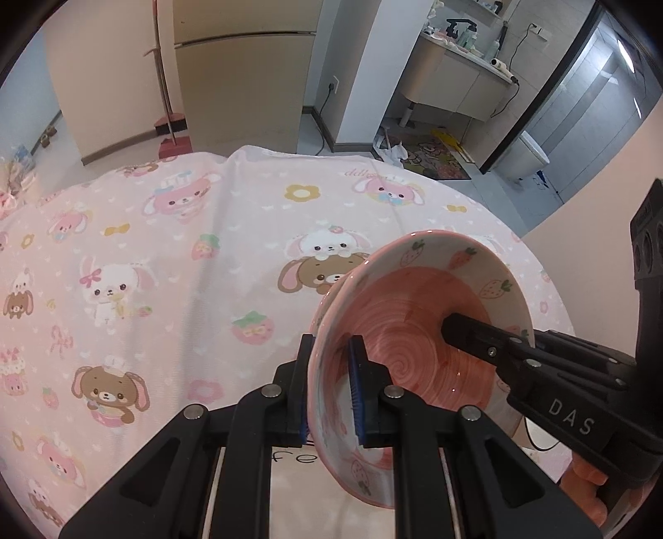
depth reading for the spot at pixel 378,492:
0.071 meters
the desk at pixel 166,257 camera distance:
0.191 meters
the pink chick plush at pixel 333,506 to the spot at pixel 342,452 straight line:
not visible
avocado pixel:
avocado not found
